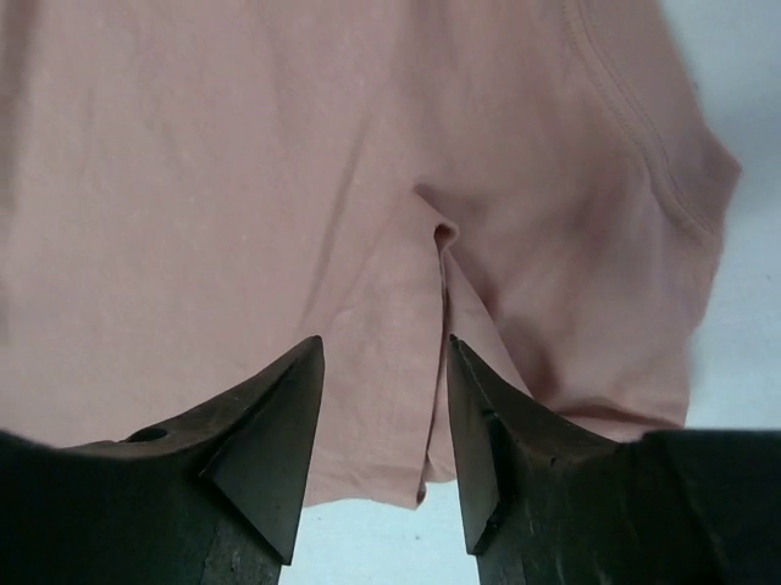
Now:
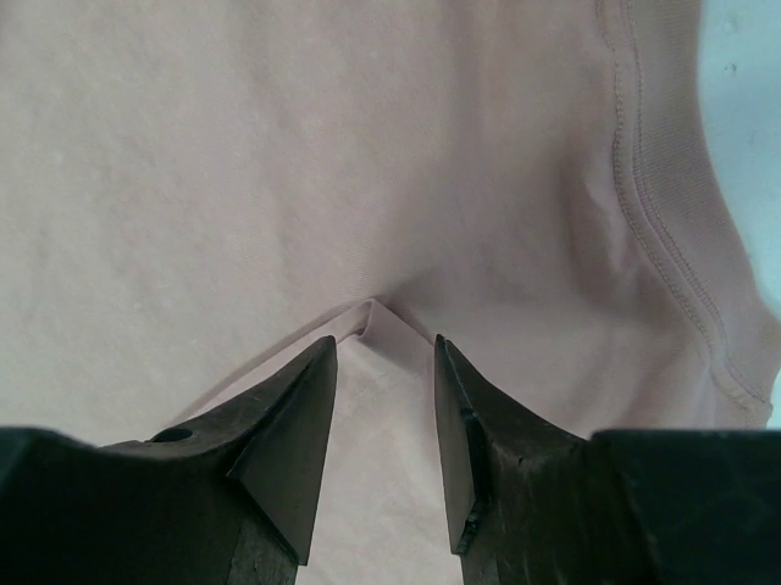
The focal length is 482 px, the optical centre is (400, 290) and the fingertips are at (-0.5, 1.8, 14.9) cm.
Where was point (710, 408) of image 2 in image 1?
[658, 235]
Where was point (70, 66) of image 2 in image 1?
out of view
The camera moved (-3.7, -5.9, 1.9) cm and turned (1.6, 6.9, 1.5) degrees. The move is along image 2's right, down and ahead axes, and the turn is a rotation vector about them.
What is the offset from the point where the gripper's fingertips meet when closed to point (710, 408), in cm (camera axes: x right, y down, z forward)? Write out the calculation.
In image 1: (658, 235)
Lens distortion: small
Corrected for the turn = (658, 235) rotated by (-1.6, -6.9, -1.5) degrees = (586, 246)
Parallax in y = 246 - 408 = -162 px
Pixels from centre = 246 - 290 = -44 px
Depth = (focal length * move down - pixels from centre * move ahead) / parallax = (482 * (-5.9) - (-44) * 1.9) / (-162) = (-2843.8 - (-83.6)) / (-162) = -2760.2 / (-162) = 17.0 cm
Right of the camera: about 11.1 cm
Down from the camera: about 4.3 cm
Offset = (right, down, depth) - fingertips = (11.1, 4.3, 17.0) - (-0.5, 1.8, 14.9) = (11.6, 2.5, 2.1) cm
Between the fingers? no
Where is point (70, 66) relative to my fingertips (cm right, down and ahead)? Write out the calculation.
In image 1: out of view, so can't triangulate
Estimated depth: about 15.4 cm
Right of the camera: about -10.7 cm
Down from the camera: about -7.3 cm
Offset = (right, down, depth) - fingertips = (-10.7, -7.3, 15.4) - (-0.5, 1.8, 14.9) = (-10.2, -9.1, 0.5) cm
Between the fingers? no
